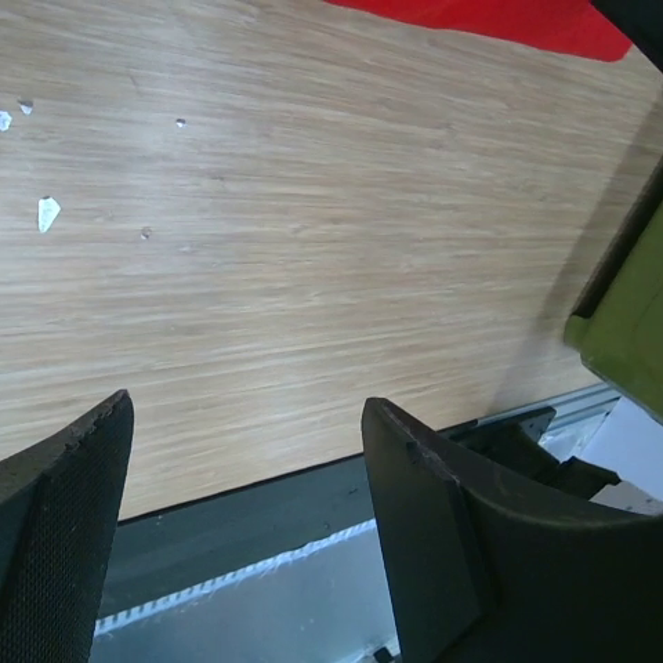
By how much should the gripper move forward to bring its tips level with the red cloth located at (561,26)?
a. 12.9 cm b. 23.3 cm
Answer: b.
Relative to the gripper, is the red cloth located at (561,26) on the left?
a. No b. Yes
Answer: a.
